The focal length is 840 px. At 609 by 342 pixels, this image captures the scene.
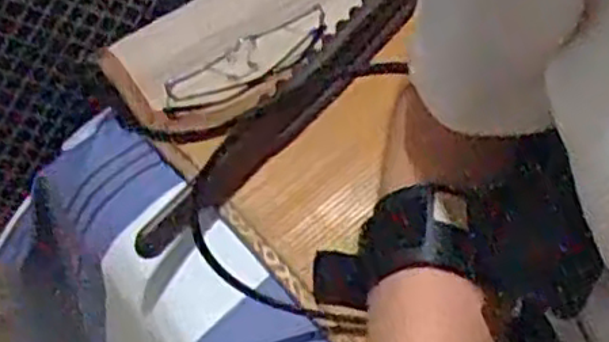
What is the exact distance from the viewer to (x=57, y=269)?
2.183ft

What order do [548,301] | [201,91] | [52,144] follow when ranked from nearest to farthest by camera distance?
[548,301] → [201,91] → [52,144]

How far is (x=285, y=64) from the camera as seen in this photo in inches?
24.07

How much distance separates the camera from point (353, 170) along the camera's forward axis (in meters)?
0.544

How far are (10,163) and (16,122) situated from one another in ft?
0.124

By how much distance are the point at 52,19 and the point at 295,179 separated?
206 millimetres

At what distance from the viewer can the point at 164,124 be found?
0.575 metres

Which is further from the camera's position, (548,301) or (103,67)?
(103,67)

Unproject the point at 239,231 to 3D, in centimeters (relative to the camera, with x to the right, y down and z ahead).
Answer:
(-4.1, 3.8, 53.1)

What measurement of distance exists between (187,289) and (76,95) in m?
0.197

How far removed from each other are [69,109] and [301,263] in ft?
0.770

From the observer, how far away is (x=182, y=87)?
57.7 centimetres

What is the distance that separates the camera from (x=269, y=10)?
0.626m

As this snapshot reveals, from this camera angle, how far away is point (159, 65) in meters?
0.598

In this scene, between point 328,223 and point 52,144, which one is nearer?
point 328,223

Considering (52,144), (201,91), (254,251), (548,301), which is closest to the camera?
(548,301)

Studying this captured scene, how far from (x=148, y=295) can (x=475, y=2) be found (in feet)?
1.062

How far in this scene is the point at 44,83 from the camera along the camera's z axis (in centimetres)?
60.8

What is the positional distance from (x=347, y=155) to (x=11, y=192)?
286mm

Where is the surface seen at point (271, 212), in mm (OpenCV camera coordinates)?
(-21, 26, 534)

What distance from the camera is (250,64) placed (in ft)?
1.959

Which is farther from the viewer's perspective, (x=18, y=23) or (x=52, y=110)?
(x=52, y=110)

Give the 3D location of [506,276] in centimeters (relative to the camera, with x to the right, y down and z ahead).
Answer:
(7.2, 3.8, 30.2)
